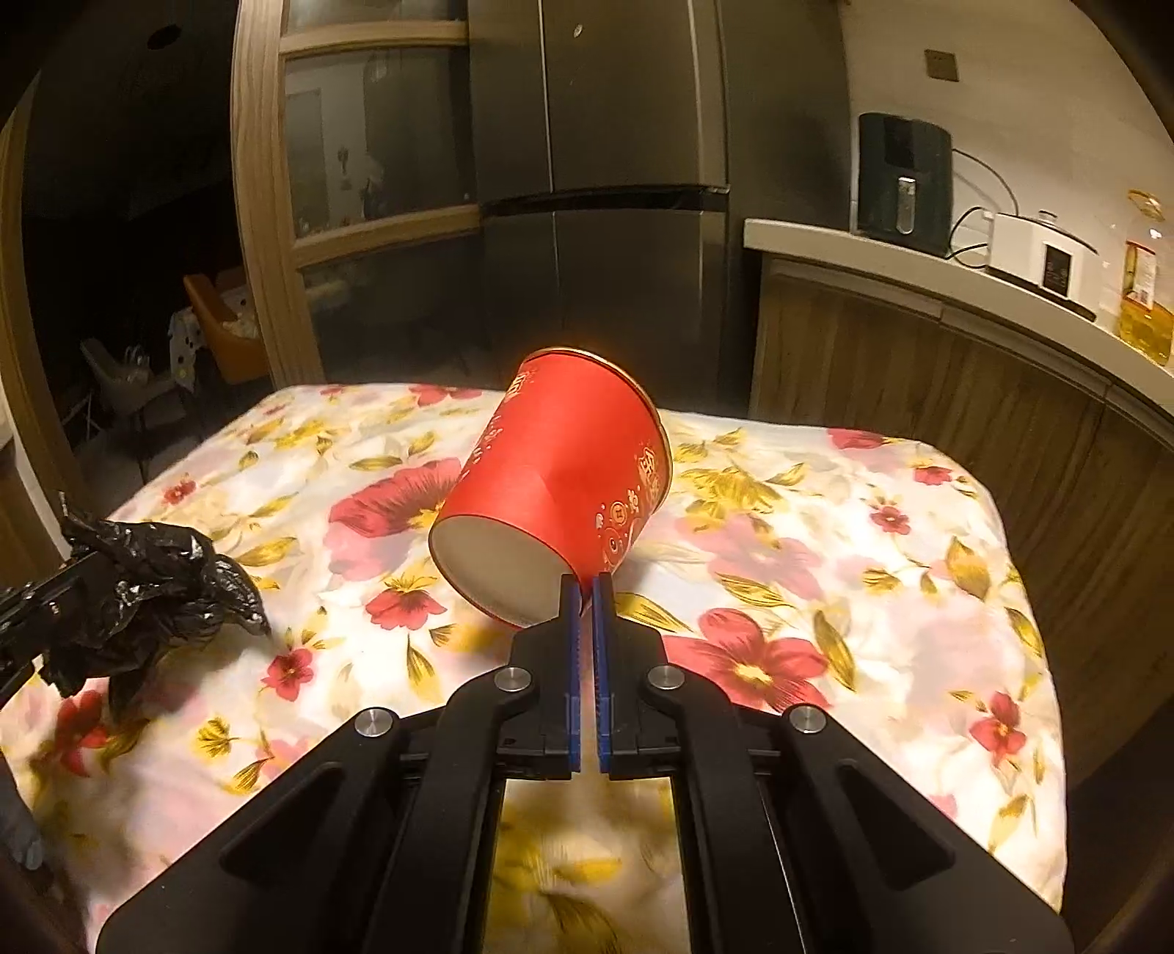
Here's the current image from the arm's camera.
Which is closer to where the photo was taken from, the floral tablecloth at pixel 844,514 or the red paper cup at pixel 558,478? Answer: red paper cup
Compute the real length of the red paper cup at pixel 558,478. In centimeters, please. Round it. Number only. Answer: 10
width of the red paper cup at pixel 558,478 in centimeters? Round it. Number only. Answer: 6
